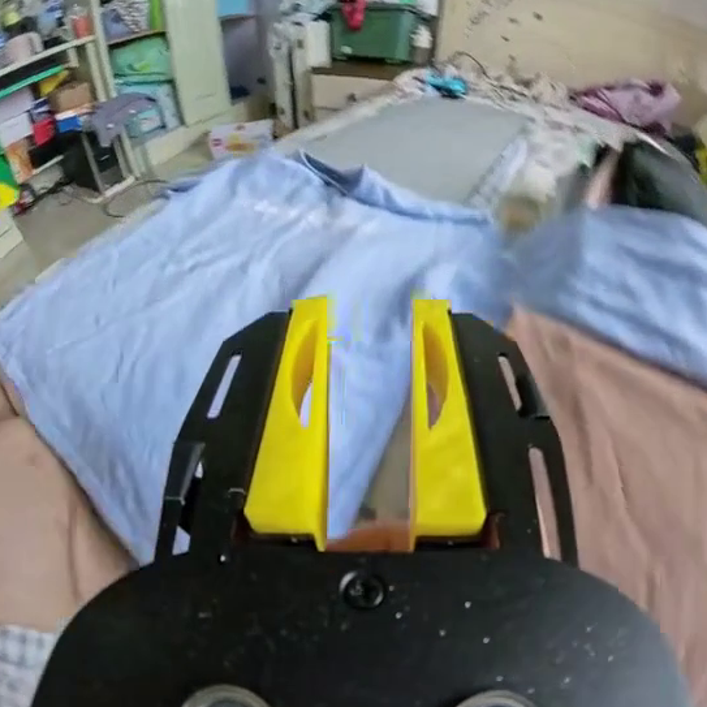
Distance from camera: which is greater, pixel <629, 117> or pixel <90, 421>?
pixel <629, 117>
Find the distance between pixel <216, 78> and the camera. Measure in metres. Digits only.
2.20
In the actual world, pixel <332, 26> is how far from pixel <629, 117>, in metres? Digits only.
1.84
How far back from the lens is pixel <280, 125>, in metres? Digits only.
2.24
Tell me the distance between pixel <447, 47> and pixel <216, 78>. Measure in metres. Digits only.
1.74
